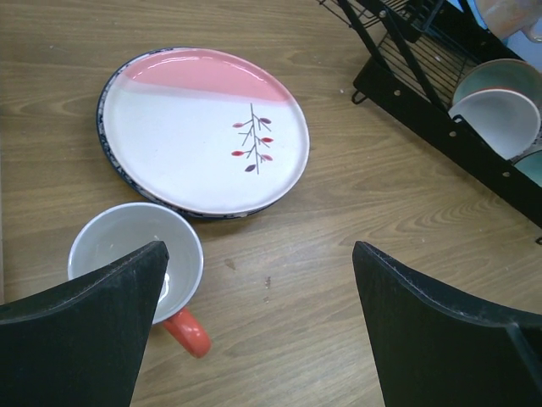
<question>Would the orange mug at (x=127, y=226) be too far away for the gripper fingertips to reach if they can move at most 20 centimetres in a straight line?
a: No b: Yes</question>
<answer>a: No</answer>
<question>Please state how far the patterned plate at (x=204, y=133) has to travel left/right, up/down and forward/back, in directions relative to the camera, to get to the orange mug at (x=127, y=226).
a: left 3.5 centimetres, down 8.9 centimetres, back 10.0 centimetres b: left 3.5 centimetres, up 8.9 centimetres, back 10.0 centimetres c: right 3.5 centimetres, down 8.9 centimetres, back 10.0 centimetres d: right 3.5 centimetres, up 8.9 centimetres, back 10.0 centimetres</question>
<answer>a: left 3.5 centimetres, down 8.9 centimetres, back 10.0 centimetres</answer>
